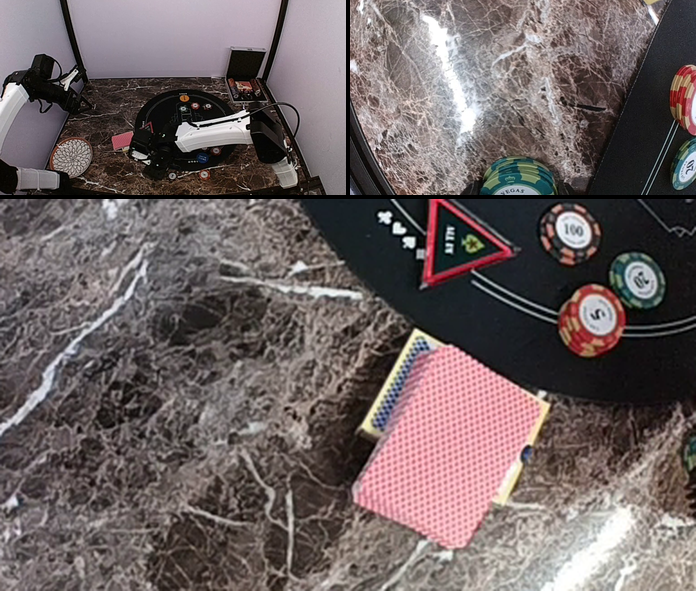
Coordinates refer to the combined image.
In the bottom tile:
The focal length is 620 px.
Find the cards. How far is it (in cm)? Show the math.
Pixel: (453, 449)
Edge pixels: (409, 527), (488, 372)
Apparent span = √((488 - 409)² + (527 - 372)²) = 174 px
Physical span ≈ 9.1 cm
Distance from the camera = focal length · physical span / apparent span = 620 · 9.1 / 174 = 32.4 cm
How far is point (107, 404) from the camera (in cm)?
33.9
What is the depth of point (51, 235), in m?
0.369
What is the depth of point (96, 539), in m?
0.315
